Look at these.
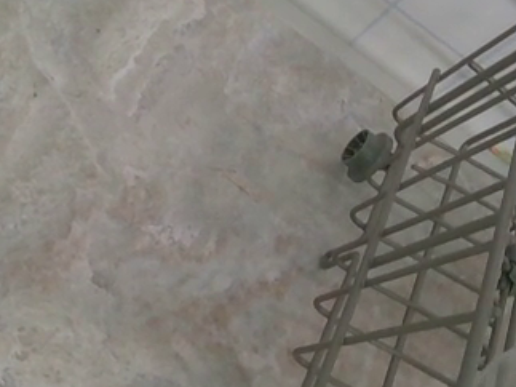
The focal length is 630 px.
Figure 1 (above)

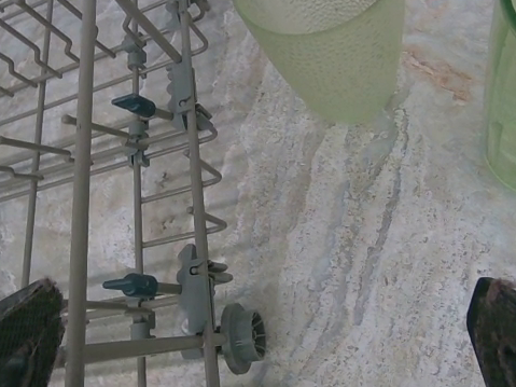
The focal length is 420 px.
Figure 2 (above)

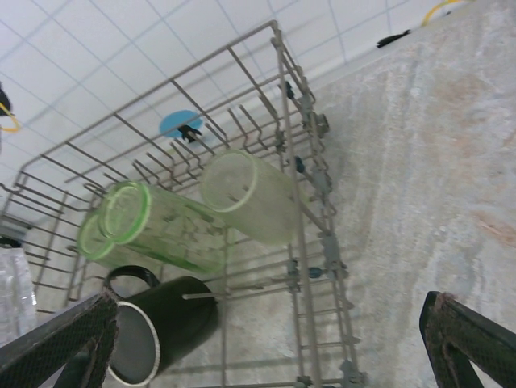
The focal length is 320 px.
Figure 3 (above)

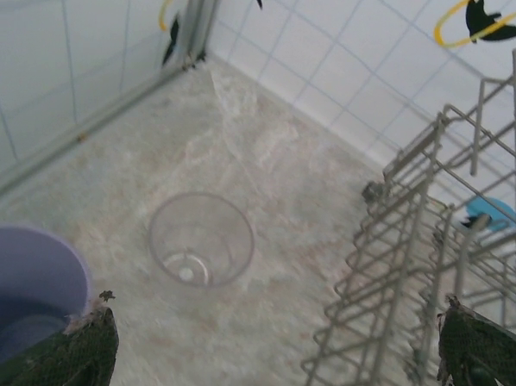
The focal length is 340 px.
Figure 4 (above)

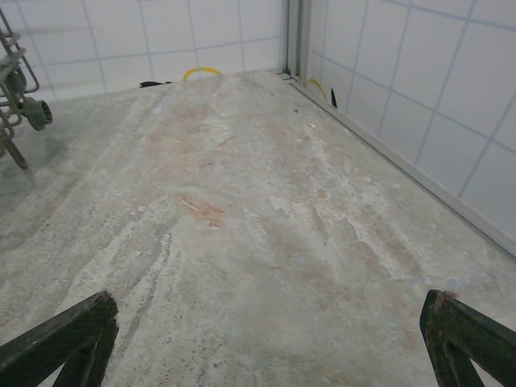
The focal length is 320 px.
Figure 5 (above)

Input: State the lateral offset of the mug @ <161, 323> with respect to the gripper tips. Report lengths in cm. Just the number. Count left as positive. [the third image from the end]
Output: +9.5
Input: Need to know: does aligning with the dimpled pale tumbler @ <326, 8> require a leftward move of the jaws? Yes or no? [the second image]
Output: No
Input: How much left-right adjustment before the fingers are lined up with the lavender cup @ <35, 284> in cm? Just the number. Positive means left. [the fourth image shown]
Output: +16.5
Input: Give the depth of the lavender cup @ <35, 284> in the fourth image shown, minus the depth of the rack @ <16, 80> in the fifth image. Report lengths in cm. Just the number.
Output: -6.7
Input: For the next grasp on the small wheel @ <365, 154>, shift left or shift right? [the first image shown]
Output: right
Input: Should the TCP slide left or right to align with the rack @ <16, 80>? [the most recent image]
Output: left
